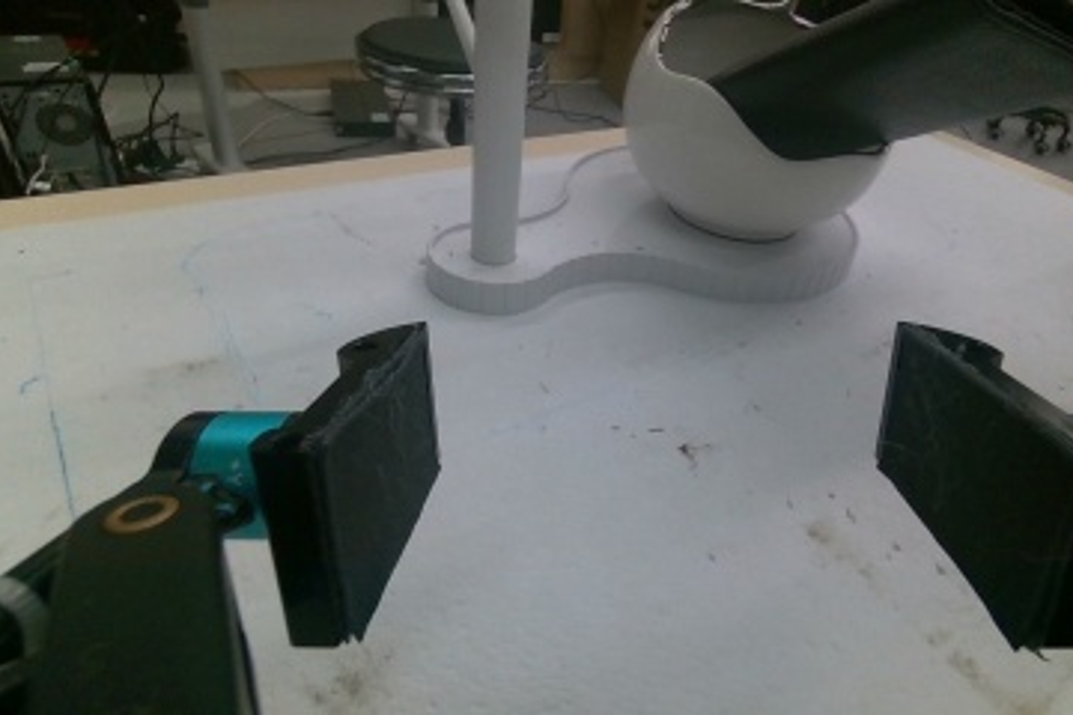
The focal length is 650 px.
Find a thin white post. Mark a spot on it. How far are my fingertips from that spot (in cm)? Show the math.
Where the fingertips would meet: pixel (657, 400), depth ≈ 11.4 cm
Thin white post: pixel (496, 135), depth ≈ 25.5 cm
Forward = object depth - fingertip depth = 25.5 - 11.4 = 14.1 cm
Right of the fingertips ≈ -5.2 cm
Down from the fingertips ≈ -9.5 cm
Straight-line distance = √(forward² + right² + down²) = √(14.1² + (-5.2)² + (-9.5)²) = 17.8 cm
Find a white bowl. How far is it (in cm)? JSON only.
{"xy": [743, 147], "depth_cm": 28.5}
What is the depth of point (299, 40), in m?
1.599
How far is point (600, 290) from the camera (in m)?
0.308
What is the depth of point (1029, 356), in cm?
31.7
